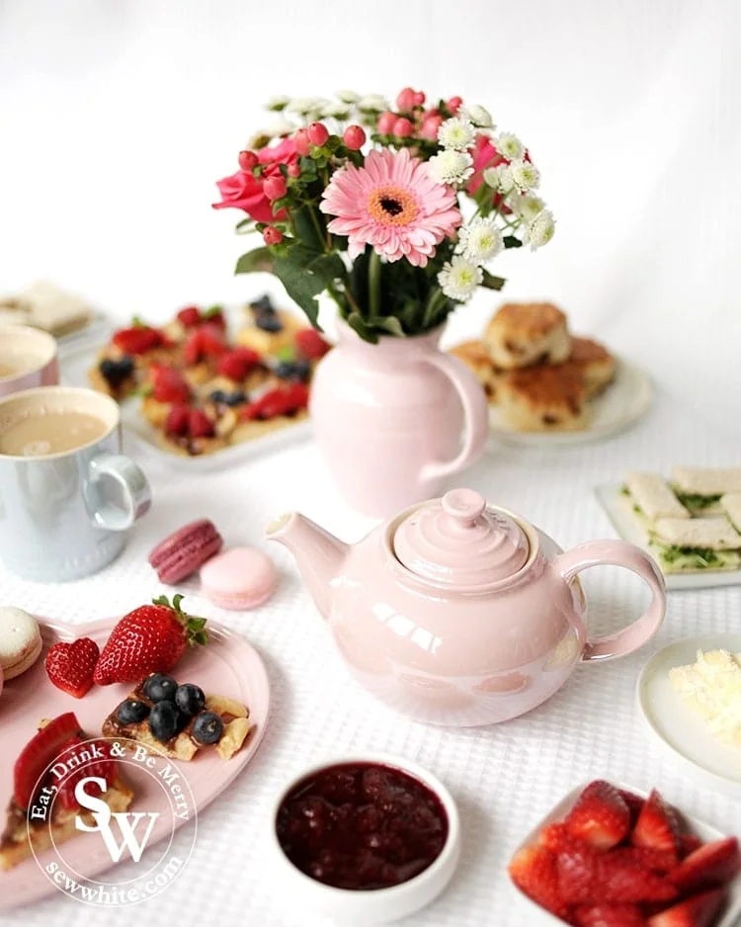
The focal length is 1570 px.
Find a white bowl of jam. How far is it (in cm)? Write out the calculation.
Pixel: (365, 838)
Edges: (272, 844), (459, 832)
Span in the image = √((459 - 272)² + (844 - 832)²) = 187 px
Real span ≈ 9.9 cm
Distance = focal length × real span / span in the image = 1570 × 9.9 / 187 = 83.1 cm
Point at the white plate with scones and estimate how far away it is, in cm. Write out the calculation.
Pixel: (551, 379)
Edges: (466, 342), (640, 417)
Span in the image = √((640 - 466)² + (417 - 342)²) = 189 px
Real span ≈ 15.4 cm
Distance = focal length × real span / span in the image = 1570 × 15.4 / 189 = 127.9 cm
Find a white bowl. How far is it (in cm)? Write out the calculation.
Pixel: (375, 897)
Edges: (281, 895), (458, 820)
Span in the image = √((458 - 281)² + (895 - 820)²) = 192 px
Real span ≈ 9.9 cm
Distance = focal length × real span / span in the image = 1570 × 9.9 / 192 = 81.0 cm
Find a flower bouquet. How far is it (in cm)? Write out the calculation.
Pixel: (386, 206)
Edges: (217, 203), (549, 211)
Span in the image = √((549 - 217)² + (211 - 203)²) = 332 px
Real span ≈ 21.1 cm
Distance = focal length × real span / span in the image = 1570 × 21.1 / 332 = 99.8 cm
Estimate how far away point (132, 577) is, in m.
1.069
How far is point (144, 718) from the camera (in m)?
0.908
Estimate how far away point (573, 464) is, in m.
1.220
